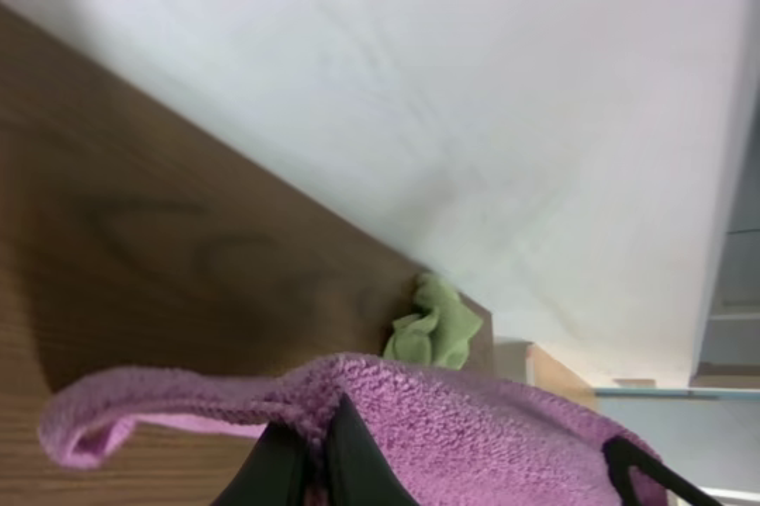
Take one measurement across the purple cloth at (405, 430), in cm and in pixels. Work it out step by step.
Real size ≈ 30.9 cm
Endpoints: (59, 394), (599, 451)
Size in pixels = √((599 − 59)² + (451 − 394)²) = 543 px
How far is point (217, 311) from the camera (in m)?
0.37
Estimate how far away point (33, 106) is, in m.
0.27
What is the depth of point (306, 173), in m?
0.47
